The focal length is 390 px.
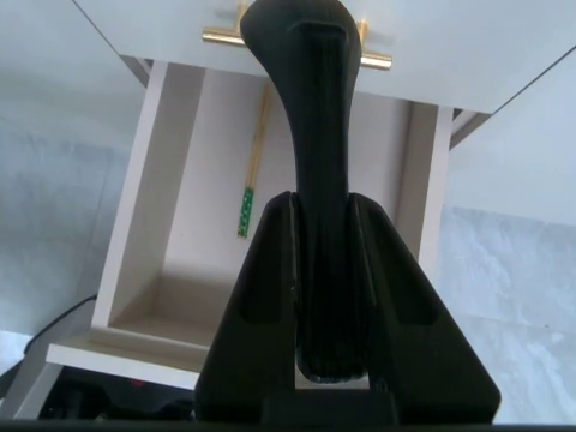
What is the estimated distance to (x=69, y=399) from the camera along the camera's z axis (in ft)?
2.320

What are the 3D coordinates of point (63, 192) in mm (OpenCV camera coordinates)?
(-518, -54, 906)

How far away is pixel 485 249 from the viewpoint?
0.848 metres

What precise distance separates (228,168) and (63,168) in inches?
22.37

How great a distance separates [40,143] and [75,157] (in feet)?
0.305

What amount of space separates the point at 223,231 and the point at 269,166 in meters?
0.110

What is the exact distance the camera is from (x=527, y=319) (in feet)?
2.774

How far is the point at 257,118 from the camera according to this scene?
54.6 cm

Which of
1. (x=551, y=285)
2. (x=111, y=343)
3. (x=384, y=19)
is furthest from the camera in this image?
(x=551, y=285)

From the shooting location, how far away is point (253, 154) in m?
0.544

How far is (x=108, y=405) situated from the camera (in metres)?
0.715

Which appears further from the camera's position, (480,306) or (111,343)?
(480,306)

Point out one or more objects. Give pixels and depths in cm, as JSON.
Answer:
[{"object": "drawer", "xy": [199, 240], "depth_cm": 55.1}, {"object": "chopsticks", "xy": [251, 168], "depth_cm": 54.4}]

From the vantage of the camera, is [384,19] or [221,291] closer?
[384,19]

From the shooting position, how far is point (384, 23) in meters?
0.314

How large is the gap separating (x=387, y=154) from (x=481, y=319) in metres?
0.530

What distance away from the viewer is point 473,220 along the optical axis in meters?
0.844

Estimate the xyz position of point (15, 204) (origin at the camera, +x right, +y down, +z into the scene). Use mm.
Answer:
(-633, -27, 913)
